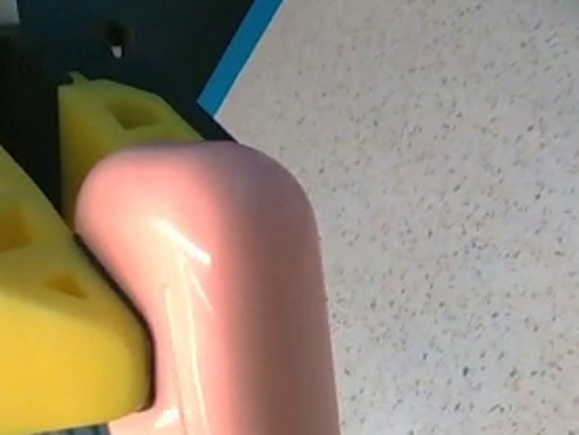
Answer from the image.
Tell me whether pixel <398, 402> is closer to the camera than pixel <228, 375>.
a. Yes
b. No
b
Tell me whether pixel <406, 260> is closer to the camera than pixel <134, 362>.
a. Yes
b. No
b
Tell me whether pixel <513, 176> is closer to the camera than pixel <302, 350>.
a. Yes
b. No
b
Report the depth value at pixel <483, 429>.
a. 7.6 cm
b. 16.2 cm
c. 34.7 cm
c
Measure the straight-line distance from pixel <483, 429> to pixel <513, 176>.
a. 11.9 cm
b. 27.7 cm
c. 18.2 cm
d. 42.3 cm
a
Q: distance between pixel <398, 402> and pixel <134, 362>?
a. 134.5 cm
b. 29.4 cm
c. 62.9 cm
b
